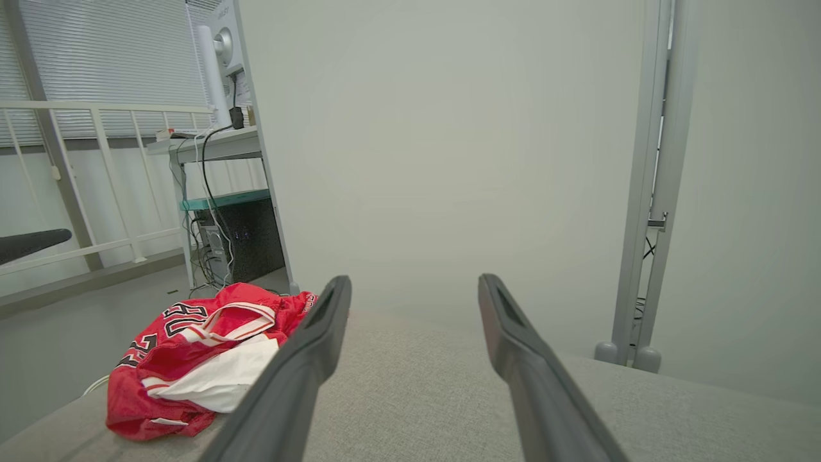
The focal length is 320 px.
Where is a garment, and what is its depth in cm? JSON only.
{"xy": [186, 359], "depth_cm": 31.3}
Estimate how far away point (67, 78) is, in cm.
152.8
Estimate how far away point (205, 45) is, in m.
1.070
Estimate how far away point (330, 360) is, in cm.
8.2
